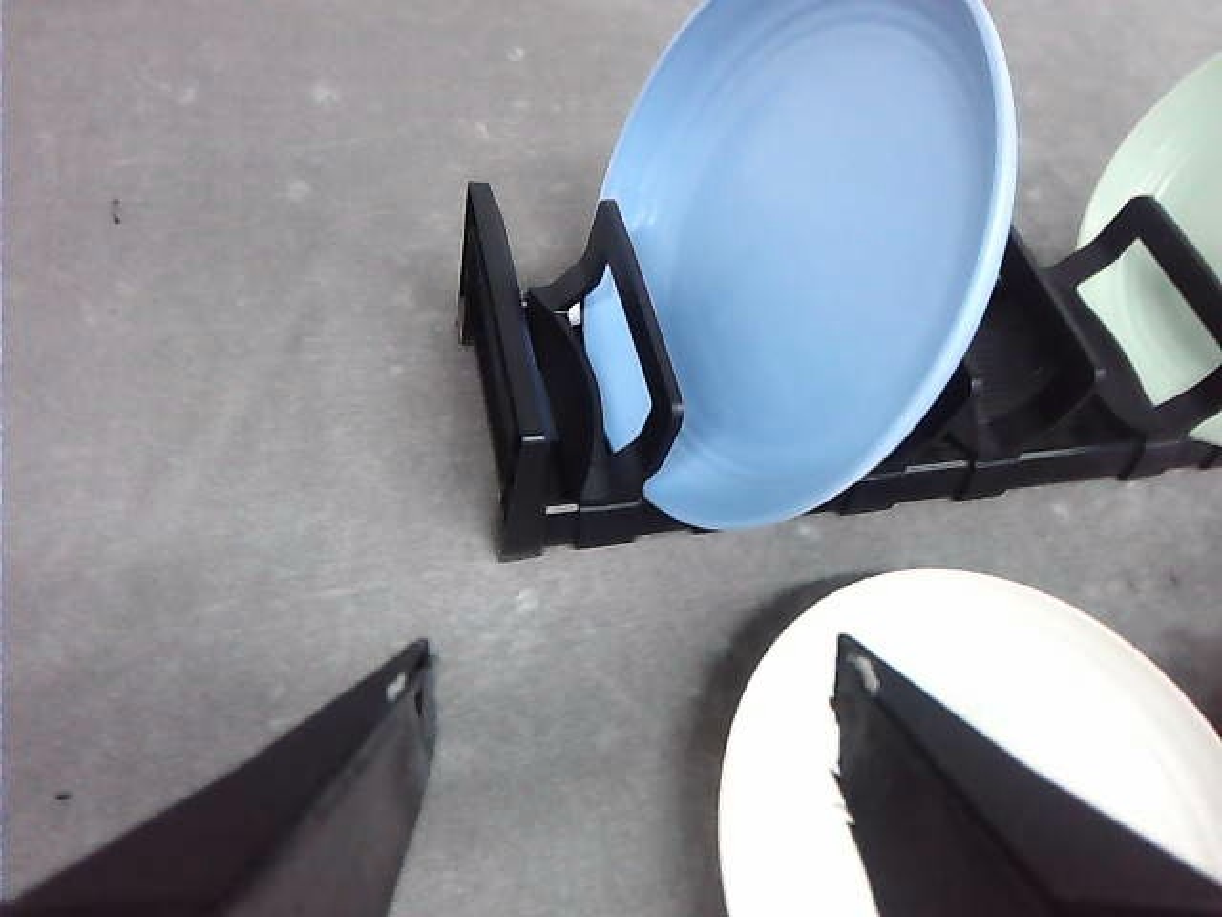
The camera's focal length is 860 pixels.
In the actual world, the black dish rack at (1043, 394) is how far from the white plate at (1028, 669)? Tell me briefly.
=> Approximately 4.5in.
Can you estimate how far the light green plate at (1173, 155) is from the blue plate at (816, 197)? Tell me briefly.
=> They're about 9.9in apart.
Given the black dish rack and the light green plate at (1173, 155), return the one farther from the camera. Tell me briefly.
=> The light green plate is further.
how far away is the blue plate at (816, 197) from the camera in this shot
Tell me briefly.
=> Estimated at 12.2in.
